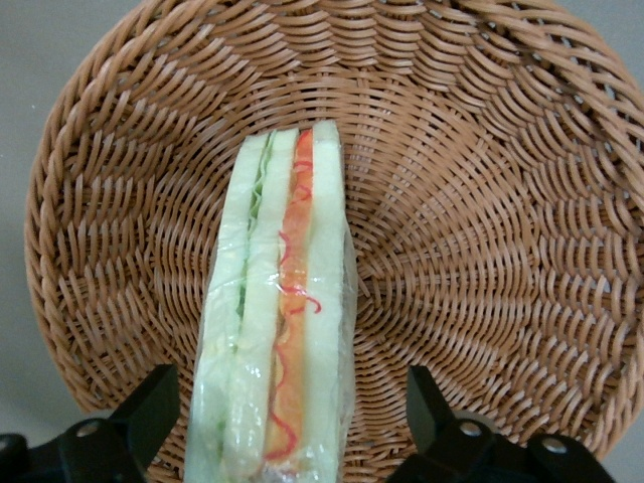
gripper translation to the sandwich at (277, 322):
0.4 cm left; 3.1 cm up; 2.5 cm back
